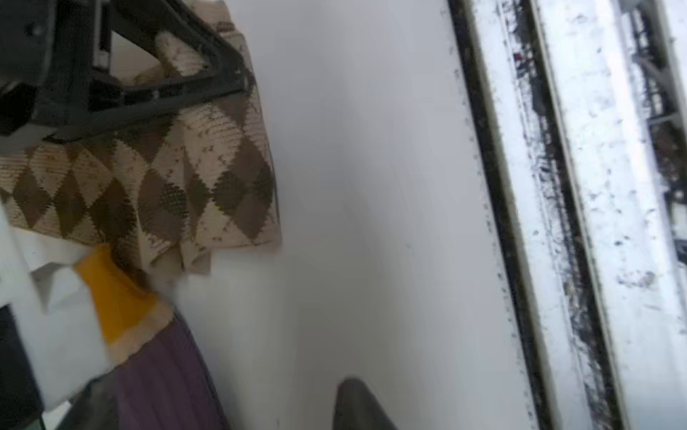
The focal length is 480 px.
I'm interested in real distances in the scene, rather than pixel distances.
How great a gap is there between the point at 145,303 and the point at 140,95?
0.114 meters

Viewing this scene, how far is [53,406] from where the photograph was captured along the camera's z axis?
0.388 ft

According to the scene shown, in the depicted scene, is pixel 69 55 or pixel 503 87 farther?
pixel 503 87

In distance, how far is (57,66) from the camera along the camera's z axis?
110mm

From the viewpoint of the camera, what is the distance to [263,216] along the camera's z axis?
188mm

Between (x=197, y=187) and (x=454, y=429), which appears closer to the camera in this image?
(x=197, y=187)

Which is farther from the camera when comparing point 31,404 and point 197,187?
point 197,187

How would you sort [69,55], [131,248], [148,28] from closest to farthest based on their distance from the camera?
[69,55], [148,28], [131,248]

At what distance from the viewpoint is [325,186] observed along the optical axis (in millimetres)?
199

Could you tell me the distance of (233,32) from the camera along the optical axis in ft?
0.636

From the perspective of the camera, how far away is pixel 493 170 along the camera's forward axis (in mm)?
183

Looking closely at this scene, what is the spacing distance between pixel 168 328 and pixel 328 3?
0.507ft

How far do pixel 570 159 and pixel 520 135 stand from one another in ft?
0.051

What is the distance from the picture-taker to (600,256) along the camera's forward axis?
0.584 ft

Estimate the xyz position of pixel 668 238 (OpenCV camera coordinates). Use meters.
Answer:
(0.093, 0.004, 0.172)

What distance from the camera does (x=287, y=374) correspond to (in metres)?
0.219

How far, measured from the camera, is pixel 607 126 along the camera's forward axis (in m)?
0.170

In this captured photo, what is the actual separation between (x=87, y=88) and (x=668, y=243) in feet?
0.579

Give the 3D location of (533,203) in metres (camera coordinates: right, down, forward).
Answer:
(0.060, -0.006, 0.180)

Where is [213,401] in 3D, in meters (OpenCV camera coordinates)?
(-0.062, 0.080, 0.228)

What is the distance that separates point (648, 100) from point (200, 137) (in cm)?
14.3

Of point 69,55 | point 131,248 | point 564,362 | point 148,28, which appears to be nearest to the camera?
point 69,55

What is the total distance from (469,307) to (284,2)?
13.0 cm
